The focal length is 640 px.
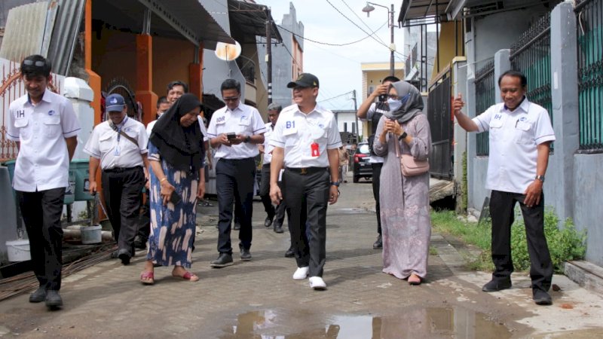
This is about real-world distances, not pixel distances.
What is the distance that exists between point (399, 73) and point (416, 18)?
4255 centimetres

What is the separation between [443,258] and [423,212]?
4.88 ft

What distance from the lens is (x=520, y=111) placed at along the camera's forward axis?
5.26 m

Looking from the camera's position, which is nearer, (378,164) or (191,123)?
(191,123)

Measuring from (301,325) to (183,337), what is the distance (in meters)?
0.83

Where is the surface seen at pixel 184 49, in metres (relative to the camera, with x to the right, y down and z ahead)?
(-3.07, -3.15, 16.66)

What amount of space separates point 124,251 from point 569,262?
14.7 ft

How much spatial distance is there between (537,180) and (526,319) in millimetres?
1123

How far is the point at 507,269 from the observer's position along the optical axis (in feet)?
17.8

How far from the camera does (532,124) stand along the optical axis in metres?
5.15

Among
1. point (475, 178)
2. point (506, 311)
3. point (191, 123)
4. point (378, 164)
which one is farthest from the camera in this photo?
point (475, 178)

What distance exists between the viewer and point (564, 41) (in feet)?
20.8

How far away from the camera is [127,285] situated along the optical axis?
5.90 meters

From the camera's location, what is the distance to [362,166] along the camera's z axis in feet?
89.1

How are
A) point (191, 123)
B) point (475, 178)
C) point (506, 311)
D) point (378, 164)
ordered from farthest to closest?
point (475, 178), point (378, 164), point (191, 123), point (506, 311)

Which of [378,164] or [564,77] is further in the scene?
[378,164]

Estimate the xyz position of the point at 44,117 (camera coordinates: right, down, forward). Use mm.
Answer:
(-2113, -424, 5227)

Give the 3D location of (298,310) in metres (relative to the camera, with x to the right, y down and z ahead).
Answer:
(-0.02, 1.08, 4.89)

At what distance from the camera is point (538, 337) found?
13.4ft

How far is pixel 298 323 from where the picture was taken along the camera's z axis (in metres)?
4.53

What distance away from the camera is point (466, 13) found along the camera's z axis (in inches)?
470

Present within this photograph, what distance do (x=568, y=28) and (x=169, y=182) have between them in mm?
4206

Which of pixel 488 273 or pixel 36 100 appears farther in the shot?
pixel 488 273
